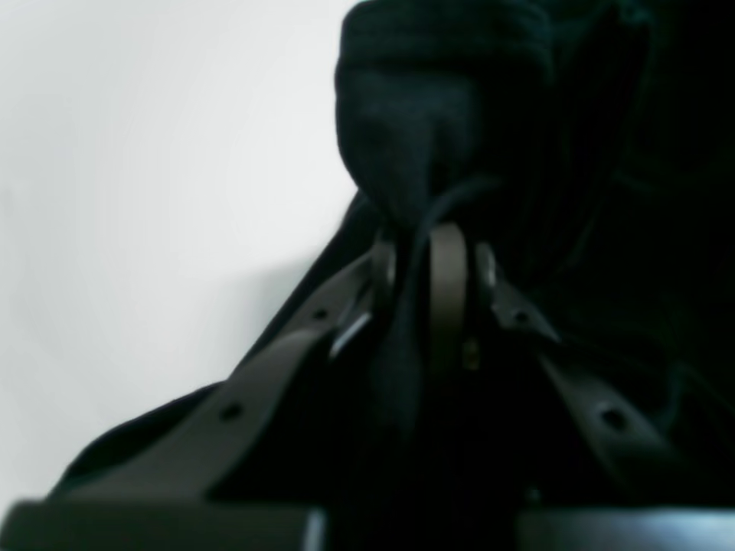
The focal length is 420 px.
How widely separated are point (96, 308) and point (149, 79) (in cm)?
10.8

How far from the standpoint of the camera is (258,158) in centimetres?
19.4

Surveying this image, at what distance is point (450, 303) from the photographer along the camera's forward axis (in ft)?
0.316

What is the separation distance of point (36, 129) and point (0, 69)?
3.5 centimetres

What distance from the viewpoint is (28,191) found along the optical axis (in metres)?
0.216

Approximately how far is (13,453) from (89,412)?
1.78 inches

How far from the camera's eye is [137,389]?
0.664ft

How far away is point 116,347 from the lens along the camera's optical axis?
0.673 ft

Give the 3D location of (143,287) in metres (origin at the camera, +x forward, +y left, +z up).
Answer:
(0.203, 0.100, -0.005)

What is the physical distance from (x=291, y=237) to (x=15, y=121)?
146mm

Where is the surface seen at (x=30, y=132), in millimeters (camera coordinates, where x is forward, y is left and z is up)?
(216, 156, 67)

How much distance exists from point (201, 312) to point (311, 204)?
0.227 feet

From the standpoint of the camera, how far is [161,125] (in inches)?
8.03

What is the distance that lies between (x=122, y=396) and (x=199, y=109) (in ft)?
0.443

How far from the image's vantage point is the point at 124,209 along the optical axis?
206mm

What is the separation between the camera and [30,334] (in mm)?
214

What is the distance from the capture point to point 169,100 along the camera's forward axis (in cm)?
20.4

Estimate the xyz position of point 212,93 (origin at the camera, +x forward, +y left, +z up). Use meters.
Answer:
(0.200, 0.069, 0.082)
